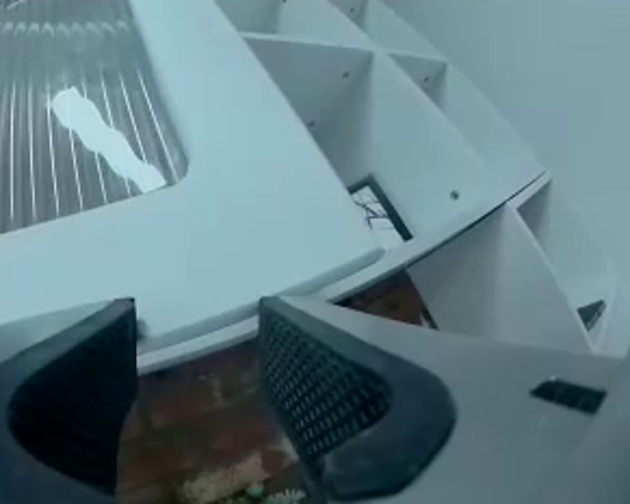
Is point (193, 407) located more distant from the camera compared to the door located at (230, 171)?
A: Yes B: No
A
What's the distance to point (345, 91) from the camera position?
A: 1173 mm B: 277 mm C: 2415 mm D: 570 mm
D
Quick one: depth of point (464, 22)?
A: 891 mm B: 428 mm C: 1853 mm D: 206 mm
A
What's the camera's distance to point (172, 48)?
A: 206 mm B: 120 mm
B
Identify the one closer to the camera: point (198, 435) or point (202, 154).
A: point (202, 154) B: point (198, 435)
A
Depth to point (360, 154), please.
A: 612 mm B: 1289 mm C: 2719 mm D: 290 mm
A
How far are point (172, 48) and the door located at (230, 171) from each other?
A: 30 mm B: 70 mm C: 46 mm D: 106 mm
B
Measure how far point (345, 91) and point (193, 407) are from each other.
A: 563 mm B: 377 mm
A
